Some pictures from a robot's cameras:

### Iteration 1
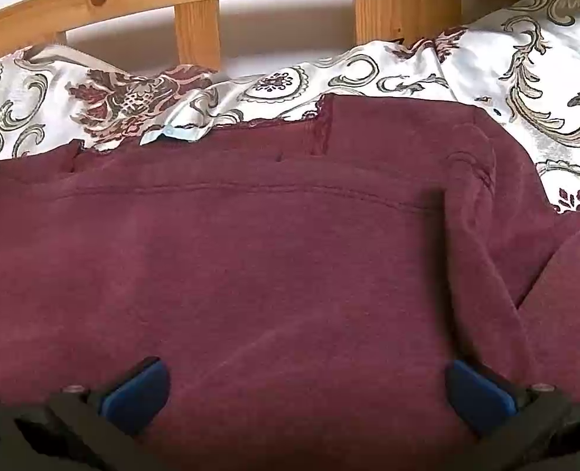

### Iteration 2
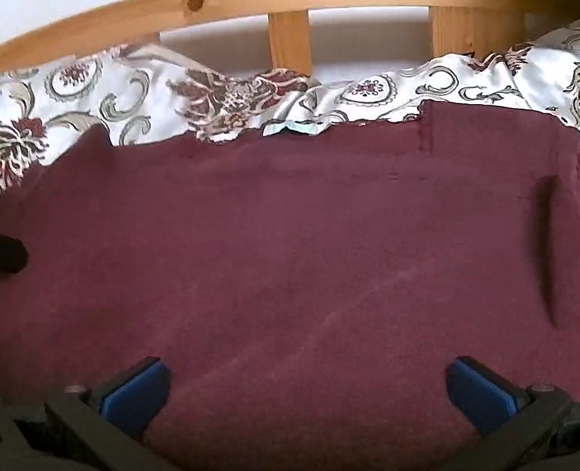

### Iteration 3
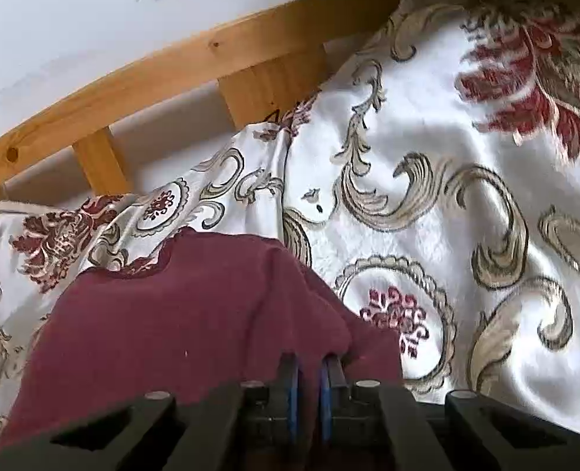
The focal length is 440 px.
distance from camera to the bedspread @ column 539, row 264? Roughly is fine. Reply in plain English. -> I'd estimate 163 mm.
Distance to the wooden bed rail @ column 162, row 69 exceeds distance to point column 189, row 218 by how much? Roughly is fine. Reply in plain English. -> Estimated 67 mm.
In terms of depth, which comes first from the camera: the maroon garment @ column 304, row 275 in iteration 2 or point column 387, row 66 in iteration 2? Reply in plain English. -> That's the maroon garment @ column 304, row 275 in iteration 2.
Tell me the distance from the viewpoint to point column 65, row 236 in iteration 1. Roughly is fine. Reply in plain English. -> The depth is 213 mm.
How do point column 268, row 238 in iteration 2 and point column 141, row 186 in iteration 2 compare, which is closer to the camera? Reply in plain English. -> The closer one is point column 268, row 238 in iteration 2.
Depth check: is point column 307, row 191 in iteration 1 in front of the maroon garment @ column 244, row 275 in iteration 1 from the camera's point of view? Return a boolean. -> False
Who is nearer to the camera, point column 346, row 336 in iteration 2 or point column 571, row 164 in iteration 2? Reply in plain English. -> Point column 346, row 336 in iteration 2 is closest.
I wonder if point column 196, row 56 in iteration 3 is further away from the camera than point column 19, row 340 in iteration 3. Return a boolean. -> True
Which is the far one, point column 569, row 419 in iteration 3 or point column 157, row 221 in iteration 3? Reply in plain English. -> Looks like point column 157, row 221 in iteration 3.
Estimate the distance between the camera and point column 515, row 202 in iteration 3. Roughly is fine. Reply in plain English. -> Around 186 mm.
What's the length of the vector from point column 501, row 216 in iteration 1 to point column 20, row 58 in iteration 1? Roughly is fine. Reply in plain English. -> Estimated: 496 mm.
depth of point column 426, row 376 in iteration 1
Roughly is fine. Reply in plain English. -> It's 126 mm away.
